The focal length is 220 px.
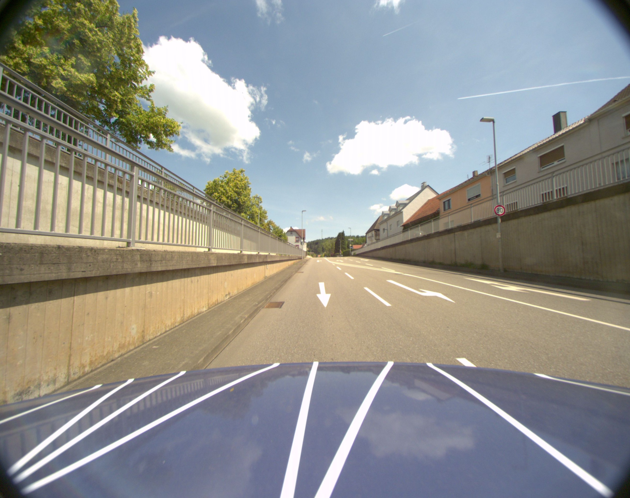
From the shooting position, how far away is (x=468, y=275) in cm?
1212

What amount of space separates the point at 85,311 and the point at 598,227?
13721 mm

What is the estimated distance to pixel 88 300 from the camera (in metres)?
2.59

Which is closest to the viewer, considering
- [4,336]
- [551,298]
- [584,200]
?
[4,336]

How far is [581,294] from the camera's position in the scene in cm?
706

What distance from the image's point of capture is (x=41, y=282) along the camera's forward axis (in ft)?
6.79

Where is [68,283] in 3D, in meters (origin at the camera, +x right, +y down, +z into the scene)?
(-2.57, 0.33, 2.29)

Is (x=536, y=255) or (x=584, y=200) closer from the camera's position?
(x=584, y=200)

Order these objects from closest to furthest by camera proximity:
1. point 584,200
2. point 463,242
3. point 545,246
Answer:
point 584,200
point 545,246
point 463,242

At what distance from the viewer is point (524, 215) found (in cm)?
1043

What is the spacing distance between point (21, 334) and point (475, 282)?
12485 mm

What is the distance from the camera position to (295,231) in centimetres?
7911

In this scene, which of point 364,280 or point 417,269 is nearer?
point 364,280

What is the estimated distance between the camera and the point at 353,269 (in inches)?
712

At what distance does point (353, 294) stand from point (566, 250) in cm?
873

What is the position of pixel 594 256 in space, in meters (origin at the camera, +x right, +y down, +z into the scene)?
(9.95, 0.19, 7.92)

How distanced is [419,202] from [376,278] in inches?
1394

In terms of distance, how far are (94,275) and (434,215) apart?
35.5 m

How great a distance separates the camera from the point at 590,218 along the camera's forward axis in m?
8.00

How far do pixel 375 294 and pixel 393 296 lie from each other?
694 mm

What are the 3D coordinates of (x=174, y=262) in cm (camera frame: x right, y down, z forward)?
(-256, 20, 399)

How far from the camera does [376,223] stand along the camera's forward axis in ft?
197

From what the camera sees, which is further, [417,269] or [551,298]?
[417,269]
